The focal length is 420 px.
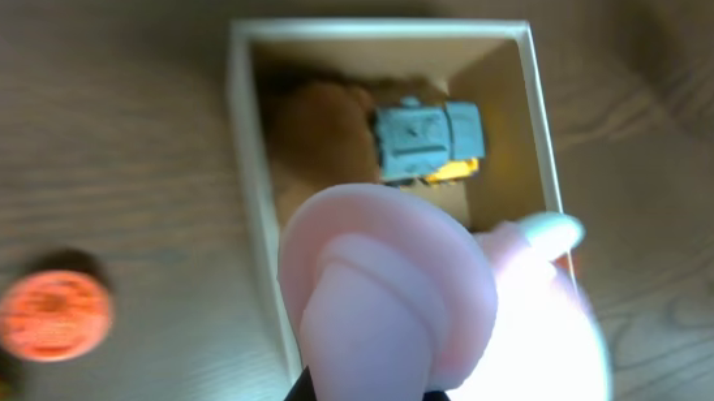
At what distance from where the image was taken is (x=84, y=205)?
0.27 m

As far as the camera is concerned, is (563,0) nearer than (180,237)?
No

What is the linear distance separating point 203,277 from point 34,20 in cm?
19.8

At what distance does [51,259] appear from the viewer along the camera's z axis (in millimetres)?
265

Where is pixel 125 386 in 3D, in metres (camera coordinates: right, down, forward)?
(-0.151, 0.121, 0.272)

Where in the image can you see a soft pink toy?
[385,302]

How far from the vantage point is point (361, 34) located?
0.25 m

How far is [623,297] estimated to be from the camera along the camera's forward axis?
42.3 centimetres

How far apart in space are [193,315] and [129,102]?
15.2cm

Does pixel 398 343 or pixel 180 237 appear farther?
pixel 180 237

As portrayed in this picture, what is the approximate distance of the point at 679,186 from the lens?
1.527ft

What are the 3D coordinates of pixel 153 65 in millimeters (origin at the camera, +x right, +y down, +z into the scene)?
(-141, -93, 295)

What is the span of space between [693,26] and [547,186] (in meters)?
0.40

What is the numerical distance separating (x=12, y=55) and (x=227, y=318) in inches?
8.55

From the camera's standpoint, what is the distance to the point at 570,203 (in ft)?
1.35

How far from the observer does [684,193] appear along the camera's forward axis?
468mm

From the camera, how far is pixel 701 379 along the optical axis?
452mm

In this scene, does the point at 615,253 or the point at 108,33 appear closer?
the point at 108,33
